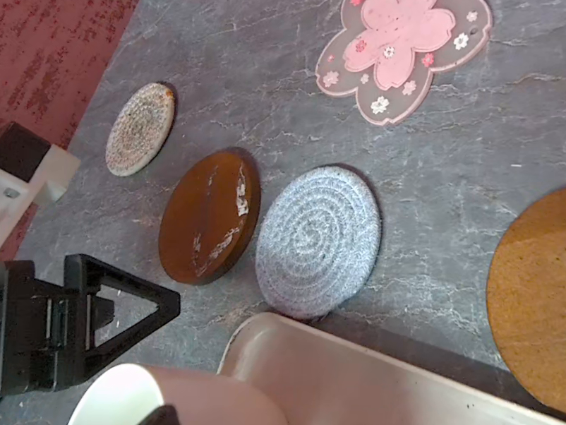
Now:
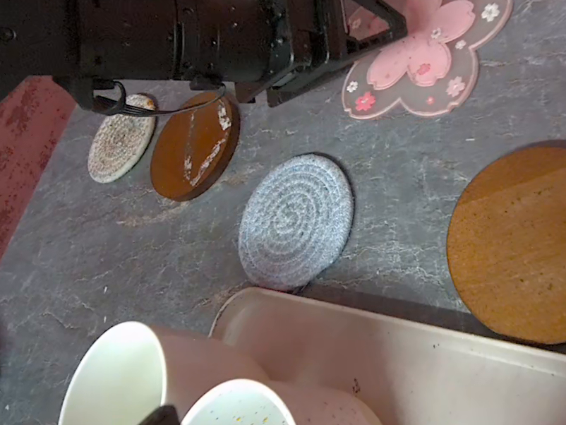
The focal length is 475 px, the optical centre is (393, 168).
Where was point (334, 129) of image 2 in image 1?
[362, 139]
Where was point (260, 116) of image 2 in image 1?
[282, 117]
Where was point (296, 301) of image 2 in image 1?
[314, 334]
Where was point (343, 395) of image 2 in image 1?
out of view
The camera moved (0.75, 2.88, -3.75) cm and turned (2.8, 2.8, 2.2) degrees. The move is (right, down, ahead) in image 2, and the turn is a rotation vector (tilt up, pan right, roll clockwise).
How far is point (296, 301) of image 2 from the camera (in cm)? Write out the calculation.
Match in image 1: (314, 334)
Lens distortion: small, but non-square pixels can throw off triangulation
Depth ~ 33.6 cm
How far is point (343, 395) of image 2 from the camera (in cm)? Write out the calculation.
Match in image 1: out of view, so can't triangulate
Depth ~ 26.2 cm
